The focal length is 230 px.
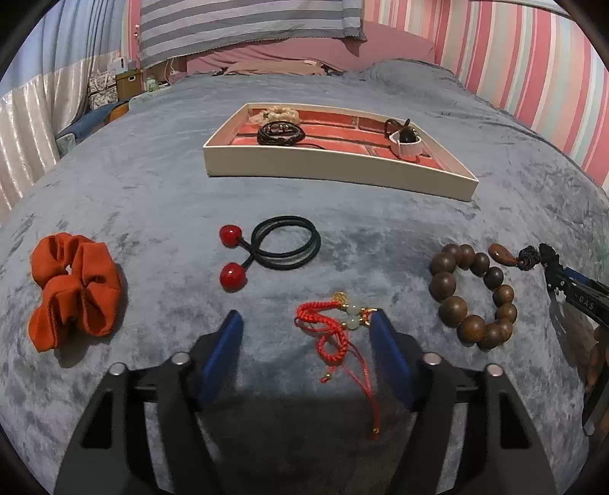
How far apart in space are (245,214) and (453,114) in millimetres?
835

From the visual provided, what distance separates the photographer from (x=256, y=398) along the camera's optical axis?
0.311 feet

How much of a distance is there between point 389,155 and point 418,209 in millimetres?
135

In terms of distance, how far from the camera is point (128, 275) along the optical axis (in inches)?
5.35

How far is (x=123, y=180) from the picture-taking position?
0.228 meters

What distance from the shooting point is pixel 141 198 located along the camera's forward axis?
201mm

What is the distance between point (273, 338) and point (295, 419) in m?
0.045

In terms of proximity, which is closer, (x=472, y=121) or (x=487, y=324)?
(x=487, y=324)

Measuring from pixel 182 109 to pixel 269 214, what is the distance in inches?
22.01

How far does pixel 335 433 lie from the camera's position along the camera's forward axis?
0.086 metres

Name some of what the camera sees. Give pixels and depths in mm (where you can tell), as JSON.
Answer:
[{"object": "cream tray", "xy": [335, 171], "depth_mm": 230}, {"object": "orange scrunchie", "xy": [76, 289]}, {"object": "wooden bead bracelet", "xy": [472, 293]}, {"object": "red braided cord bracelet", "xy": [331, 331]}]

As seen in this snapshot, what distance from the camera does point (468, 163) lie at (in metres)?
0.356

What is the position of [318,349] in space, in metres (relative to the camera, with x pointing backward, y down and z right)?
(-0.113, 0.051, 0.007)

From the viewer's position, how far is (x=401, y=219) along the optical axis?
20.3 cm

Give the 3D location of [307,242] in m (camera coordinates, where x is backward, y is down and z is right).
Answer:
(-0.172, -0.005, 0.001)

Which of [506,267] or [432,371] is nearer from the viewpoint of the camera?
[432,371]

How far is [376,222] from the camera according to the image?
7.73 inches

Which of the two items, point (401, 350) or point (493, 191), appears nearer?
point (401, 350)
